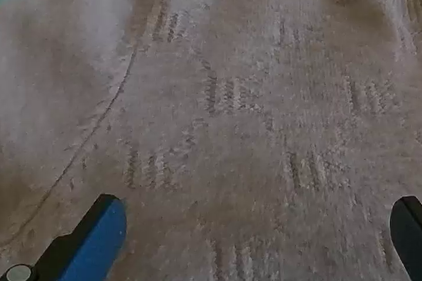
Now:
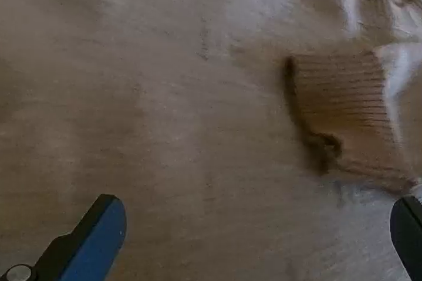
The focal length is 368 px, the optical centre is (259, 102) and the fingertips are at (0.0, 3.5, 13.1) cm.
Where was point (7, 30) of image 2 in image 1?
[15, 118]
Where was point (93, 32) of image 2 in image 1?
[92, 108]
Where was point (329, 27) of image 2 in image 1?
[370, 40]
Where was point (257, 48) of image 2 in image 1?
[278, 87]
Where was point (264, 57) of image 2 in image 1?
[288, 96]
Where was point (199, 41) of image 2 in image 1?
[206, 94]
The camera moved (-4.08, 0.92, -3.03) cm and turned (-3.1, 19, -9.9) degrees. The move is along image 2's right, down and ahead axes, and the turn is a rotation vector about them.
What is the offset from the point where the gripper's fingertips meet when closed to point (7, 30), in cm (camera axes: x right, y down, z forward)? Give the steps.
In image 1: (15, 118)
Lens distortion: large, but it mostly cancels out here
Without the rotation = (15, 118) rotated by (3.1, -19, 9.9) degrees = (-219, 29)
Shift in x = -219 − 7 = -226 px
Pixels from centre = -219 − 259 = -478 px
Depth = (focal length × move right − pixels from centre × move ahead) / shift = (368 × (-4.08) − (-478) × (-3.03)) / (-226) = (-1501.44 − 1448.34) / (-226) = -2949.78 / (-226) = 13.1 cm
Right of the camera ≈ -11.0 cm
Down from the camera ≈ -3.1 cm
Offset = (right, down, depth) − fingertips = (-11.0, -3.1, 13.1) − (0.0, 3.5, 13.1) = (-11.0, -6.6, 0.0) cm
Between the fingers? no
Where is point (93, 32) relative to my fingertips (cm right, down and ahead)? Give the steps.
In image 1: (92, 108)
Lens distortion: large, but it mostly cancels out here
Without the rotation = (92, 108) rotated by (3.1, -19, 9.9) degrees = (-85, 38)
Shift in x = -85 − 93 = -178 px
Pixels from centre = -85 − 259 = -344 px
Depth = (focal length × move right − pixels from centre × move ahead) / shift = (368 × (-4.08) − (-344) × (-3.03)) / (-178) = (-1501.44 − 1042.32) / (-178) = -2543.76 / (-178) = 14.3 cm
Right of the camera ≈ -7.1 cm
Down from the camera ≈ -3.0 cm
Offset = (right, down, depth) − fingertips = (-7.1, -3.0, 14.3) − (0.0, 3.5, 13.1) = (-7.1, -6.5, 1.2) cm
Between the fingers? no
